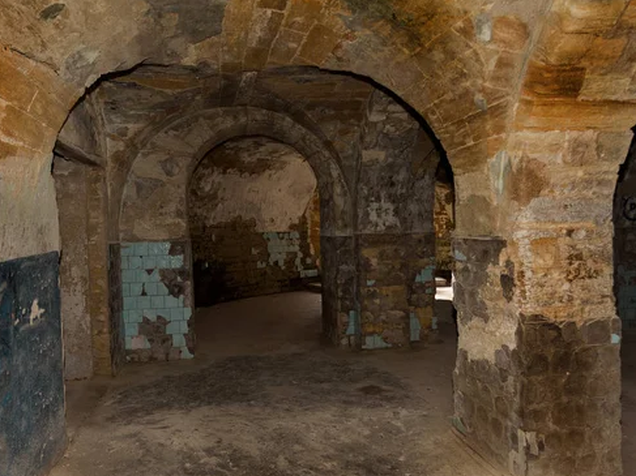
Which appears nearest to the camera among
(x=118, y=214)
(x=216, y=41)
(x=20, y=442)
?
(x=20, y=442)

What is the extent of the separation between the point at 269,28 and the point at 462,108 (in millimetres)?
1385

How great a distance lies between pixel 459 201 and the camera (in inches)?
151

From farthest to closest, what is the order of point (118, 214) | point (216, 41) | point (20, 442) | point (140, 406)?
1. point (118, 214)
2. point (140, 406)
3. point (216, 41)
4. point (20, 442)

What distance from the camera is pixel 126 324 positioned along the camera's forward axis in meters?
6.54

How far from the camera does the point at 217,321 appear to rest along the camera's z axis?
921cm

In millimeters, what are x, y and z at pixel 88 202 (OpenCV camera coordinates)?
(-2615, -400, 5860)

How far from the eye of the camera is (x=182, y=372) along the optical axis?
606 centimetres

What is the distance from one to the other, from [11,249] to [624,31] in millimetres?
3556

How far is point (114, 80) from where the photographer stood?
5204 millimetres

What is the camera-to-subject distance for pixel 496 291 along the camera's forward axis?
345 centimetres

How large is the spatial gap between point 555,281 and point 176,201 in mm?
4835

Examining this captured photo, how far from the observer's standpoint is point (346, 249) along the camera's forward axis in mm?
7082

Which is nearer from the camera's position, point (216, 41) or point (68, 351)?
point (216, 41)

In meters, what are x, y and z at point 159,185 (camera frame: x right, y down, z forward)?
(-2.02, -0.67, 6.62)

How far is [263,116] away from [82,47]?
3.85 m

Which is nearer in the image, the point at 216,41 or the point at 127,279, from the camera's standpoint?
the point at 216,41

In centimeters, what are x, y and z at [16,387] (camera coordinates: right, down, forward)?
(-174, 87, 295)

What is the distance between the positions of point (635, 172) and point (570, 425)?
5852 millimetres

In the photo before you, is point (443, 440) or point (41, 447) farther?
point (443, 440)

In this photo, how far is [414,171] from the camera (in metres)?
6.99

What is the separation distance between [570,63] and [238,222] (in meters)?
9.36

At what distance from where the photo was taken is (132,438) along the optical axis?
4.12 meters
